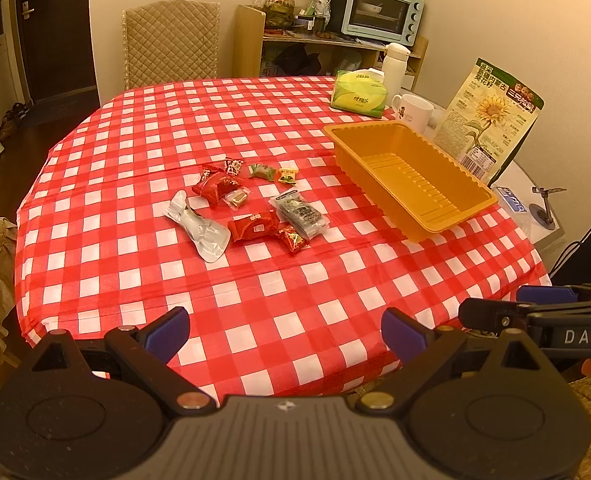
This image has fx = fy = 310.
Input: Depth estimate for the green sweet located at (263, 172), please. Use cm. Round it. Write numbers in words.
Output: Fifty centimetres.
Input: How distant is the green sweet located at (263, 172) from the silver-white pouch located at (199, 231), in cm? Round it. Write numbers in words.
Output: Sixteen centimetres.
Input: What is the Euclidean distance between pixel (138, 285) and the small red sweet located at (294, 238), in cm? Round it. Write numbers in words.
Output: Twenty-one centimetres.
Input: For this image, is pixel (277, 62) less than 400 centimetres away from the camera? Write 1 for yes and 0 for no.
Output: 1
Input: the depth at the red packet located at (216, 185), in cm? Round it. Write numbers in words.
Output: Forty-three centimetres.
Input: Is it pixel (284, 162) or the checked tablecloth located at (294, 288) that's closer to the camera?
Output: The checked tablecloth located at (294, 288).
